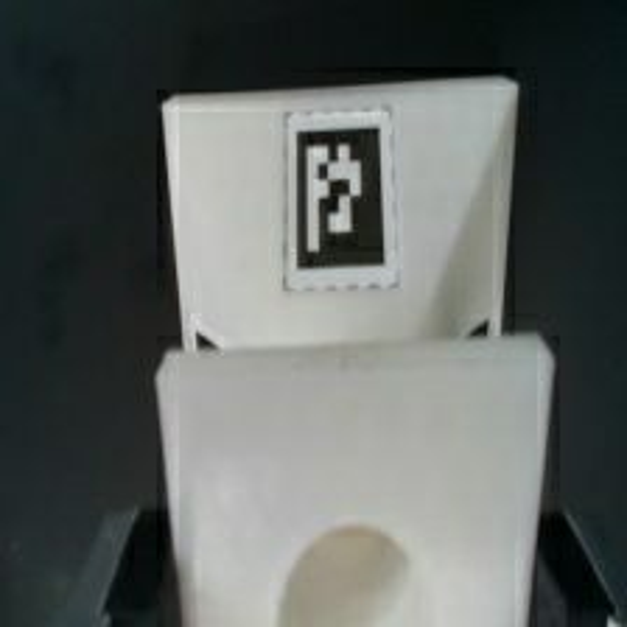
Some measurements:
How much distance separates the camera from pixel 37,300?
Approximately 13.0 cm
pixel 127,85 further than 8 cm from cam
Yep
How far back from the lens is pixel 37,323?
Approximately 13.1 cm
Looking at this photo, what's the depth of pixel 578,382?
Approximately 13.4 cm
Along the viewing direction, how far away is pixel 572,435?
Approximately 13.8 cm
